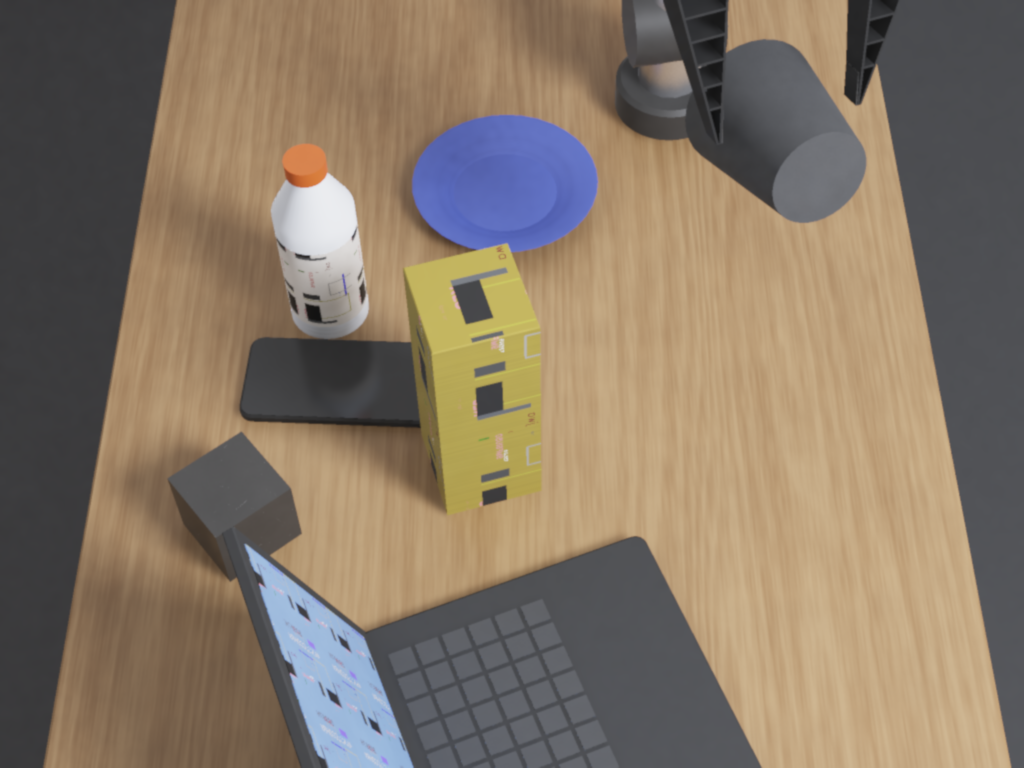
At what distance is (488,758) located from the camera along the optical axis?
104.3 cm

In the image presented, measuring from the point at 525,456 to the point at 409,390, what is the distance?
0.131m

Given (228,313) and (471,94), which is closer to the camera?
(228,313)

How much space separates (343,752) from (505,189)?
570 millimetres

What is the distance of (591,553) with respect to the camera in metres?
1.129

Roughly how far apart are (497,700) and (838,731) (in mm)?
223

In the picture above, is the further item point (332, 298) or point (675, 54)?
point (675, 54)

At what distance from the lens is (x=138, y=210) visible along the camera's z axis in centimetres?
230.9

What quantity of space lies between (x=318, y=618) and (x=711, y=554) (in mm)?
293

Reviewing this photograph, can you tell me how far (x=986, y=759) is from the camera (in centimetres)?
104.9

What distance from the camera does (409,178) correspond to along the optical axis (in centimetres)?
135.3

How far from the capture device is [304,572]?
3.733 ft

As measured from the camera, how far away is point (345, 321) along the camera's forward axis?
1.245 meters

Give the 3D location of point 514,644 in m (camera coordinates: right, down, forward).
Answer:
(0.002, 0.174, 1.088)

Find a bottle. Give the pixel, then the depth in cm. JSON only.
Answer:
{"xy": [319, 247], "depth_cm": 116.9}

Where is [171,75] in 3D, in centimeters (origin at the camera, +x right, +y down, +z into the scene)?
(-29.9, -27.1, 142.9)

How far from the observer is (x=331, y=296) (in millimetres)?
1216

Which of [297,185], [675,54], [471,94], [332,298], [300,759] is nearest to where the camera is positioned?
[300,759]

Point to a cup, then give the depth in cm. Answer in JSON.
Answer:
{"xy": [781, 133], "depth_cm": 97.4}
